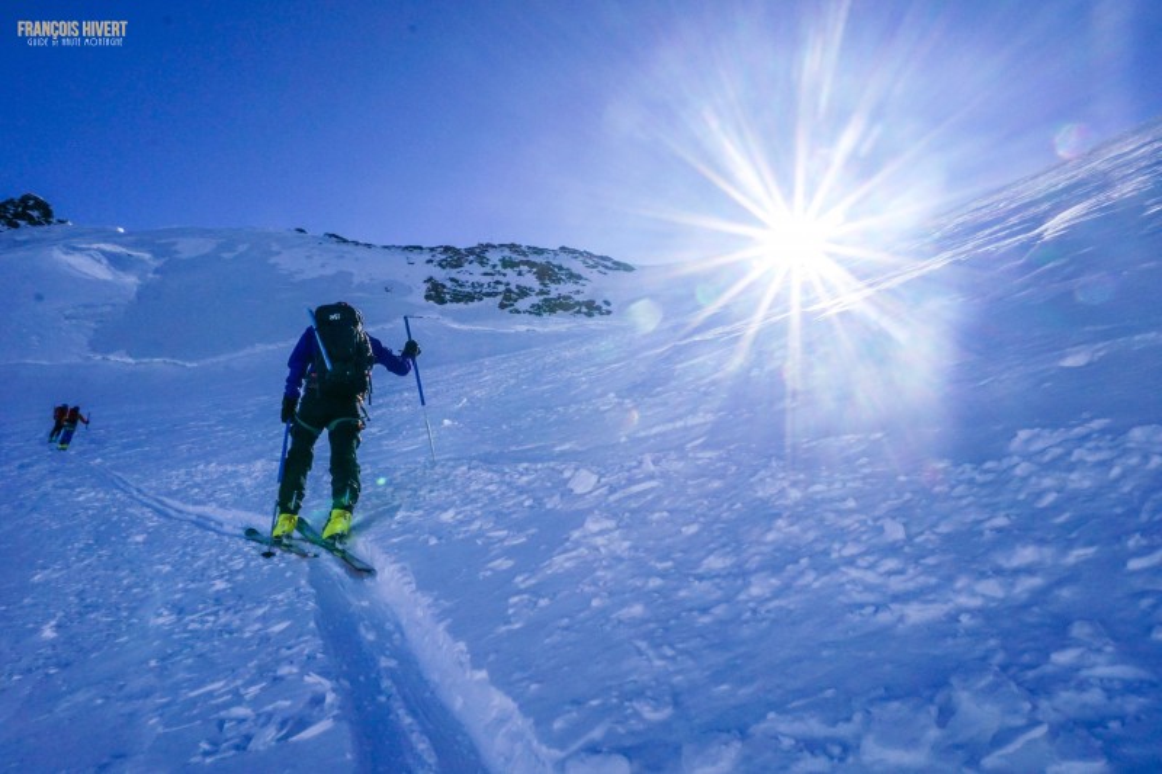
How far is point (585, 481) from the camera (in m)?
4.602
